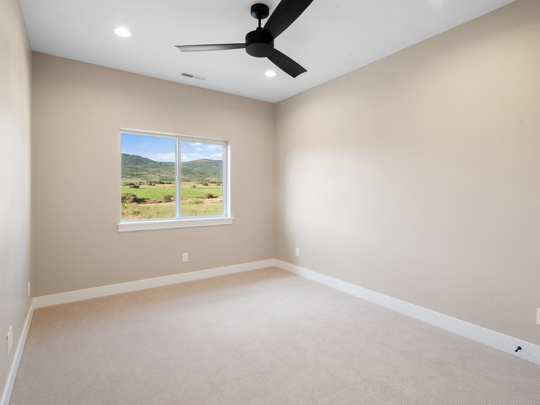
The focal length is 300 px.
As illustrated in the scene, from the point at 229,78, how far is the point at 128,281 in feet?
9.15

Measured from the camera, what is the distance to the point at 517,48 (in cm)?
218

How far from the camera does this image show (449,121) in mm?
2589

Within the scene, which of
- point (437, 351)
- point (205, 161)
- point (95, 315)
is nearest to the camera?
point (437, 351)

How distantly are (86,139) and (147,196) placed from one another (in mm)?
948

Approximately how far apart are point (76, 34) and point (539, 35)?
12.3 feet

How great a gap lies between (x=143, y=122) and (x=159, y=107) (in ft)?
0.95

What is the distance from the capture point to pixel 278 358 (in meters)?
2.19

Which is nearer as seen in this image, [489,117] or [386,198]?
[489,117]

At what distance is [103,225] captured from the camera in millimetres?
3499

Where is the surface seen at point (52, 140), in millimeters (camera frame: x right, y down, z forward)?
(-2288, -656, 3202)

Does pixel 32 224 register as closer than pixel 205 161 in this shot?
Yes

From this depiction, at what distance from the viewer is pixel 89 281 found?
342cm

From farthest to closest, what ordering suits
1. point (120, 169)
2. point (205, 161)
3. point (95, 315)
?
point (205, 161) > point (120, 169) > point (95, 315)

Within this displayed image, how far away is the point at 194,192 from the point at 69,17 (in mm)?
2325

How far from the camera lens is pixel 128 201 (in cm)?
378

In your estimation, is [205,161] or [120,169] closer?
[120,169]

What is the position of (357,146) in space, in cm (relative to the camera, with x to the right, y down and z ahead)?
(103, -65, 344)

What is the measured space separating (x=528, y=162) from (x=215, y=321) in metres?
2.88

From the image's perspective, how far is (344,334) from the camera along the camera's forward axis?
8.33 ft

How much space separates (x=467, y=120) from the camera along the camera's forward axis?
2.46 metres

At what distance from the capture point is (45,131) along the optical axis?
316 cm

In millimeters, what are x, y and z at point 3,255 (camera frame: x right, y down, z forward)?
(-1516, 304, 1739)
